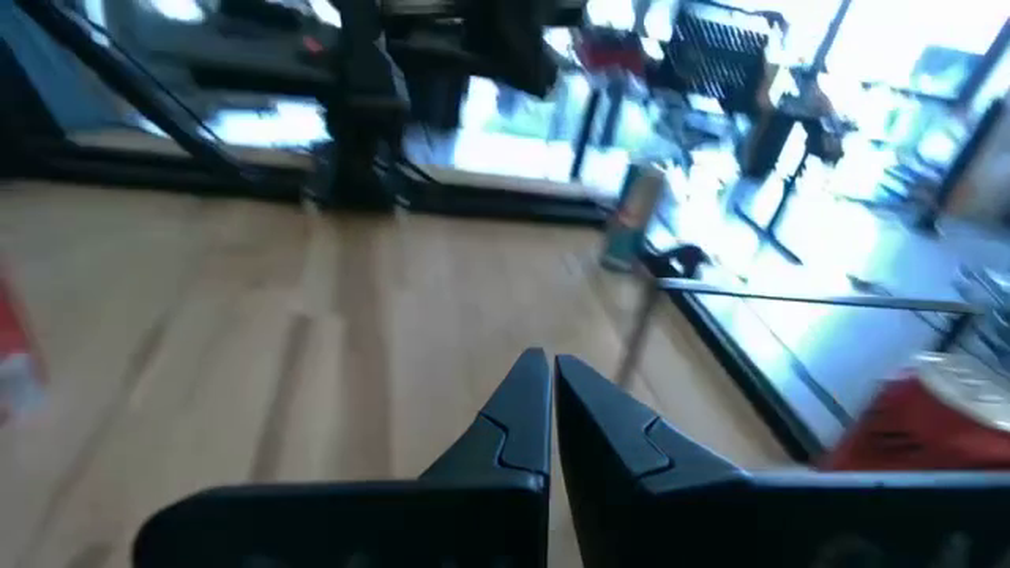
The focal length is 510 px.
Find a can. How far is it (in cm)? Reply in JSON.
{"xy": [643, 188], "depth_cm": 57.6}
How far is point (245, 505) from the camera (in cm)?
3.4
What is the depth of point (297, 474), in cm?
32.6
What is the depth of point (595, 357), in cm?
48.7
